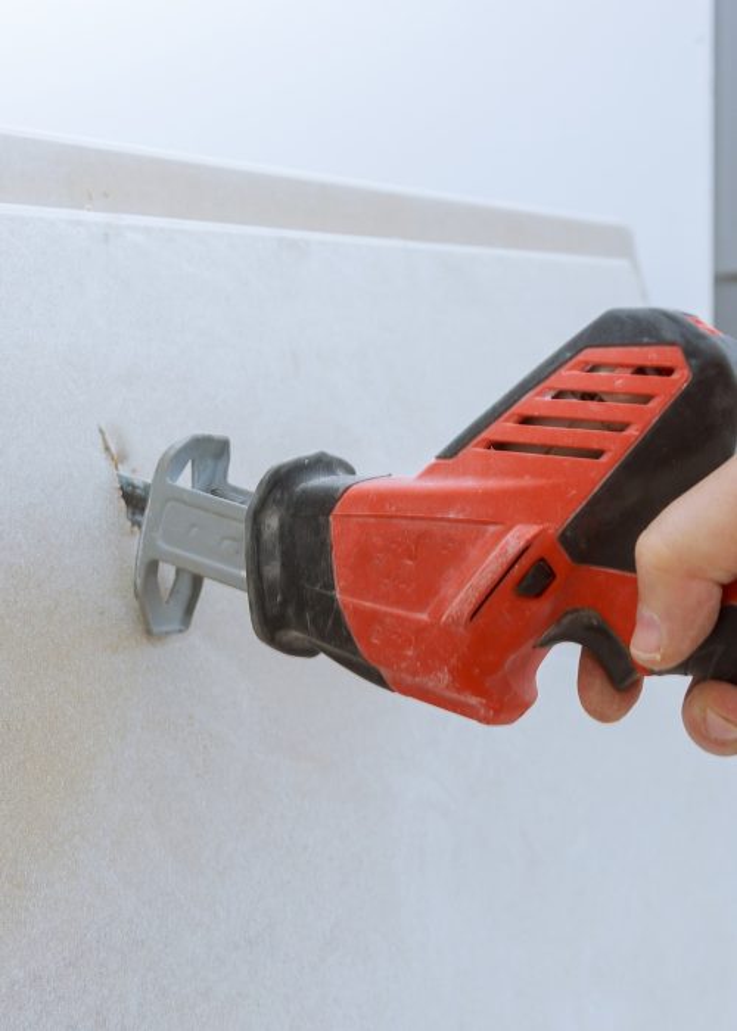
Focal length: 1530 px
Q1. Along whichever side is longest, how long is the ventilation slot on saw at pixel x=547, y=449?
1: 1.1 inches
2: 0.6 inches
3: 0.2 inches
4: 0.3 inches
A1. 1

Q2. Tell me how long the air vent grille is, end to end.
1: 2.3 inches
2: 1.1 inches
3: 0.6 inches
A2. 1

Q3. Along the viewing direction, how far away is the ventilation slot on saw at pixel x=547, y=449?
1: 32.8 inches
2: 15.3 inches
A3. 2

